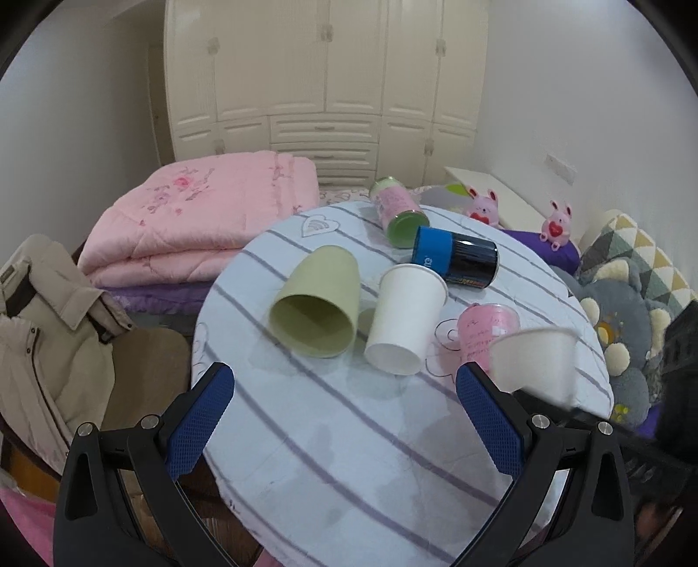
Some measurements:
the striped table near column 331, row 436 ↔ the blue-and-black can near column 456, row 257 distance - 9.4 in
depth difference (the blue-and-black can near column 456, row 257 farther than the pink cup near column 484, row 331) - 3.6 in
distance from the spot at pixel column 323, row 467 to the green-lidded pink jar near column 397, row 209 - 12.6 in
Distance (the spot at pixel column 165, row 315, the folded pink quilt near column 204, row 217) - 16.6 in
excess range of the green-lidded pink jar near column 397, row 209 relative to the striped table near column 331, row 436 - 6.6 in
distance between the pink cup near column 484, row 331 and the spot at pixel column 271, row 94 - 75.9 in
